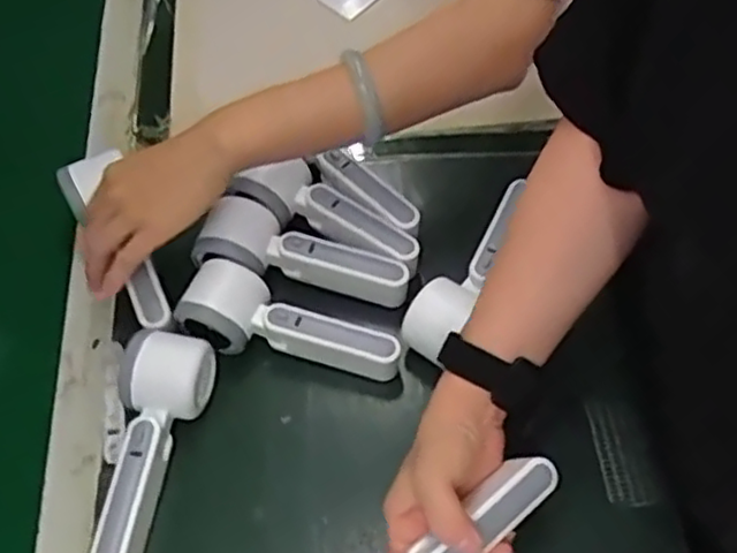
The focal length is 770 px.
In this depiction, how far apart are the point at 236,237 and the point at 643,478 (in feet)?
1.127

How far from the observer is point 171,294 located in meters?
0.584

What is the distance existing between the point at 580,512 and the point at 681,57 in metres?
0.308

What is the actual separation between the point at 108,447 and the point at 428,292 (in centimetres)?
25.7

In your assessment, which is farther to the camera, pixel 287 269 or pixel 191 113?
pixel 191 113

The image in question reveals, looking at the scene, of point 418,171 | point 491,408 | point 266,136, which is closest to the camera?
point 491,408

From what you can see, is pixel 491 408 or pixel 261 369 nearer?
pixel 491 408

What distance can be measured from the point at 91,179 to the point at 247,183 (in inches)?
5.23

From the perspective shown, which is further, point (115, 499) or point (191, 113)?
point (191, 113)

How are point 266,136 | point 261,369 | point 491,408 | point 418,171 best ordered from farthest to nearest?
point 418,171, point 261,369, point 266,136, point 491,408

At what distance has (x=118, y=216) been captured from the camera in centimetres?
54.5

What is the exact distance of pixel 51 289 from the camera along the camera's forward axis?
1.353m

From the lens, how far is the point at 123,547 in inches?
19.34

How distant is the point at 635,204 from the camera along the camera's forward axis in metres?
0.446

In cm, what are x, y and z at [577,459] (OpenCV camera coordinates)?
(14.9, 13.0, 54.2)

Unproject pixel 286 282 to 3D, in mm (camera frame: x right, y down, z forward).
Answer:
(-65, 5, 607)

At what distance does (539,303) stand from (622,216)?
0.235 ft

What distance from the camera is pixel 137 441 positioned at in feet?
1.688

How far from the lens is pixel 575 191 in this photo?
0.455m

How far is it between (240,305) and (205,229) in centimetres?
6.6

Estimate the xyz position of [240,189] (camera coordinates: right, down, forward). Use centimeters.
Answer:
(-9.9, -6.7, 59.5)

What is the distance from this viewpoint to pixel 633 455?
53.5 cm

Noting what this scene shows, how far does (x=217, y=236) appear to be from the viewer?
0.584 m
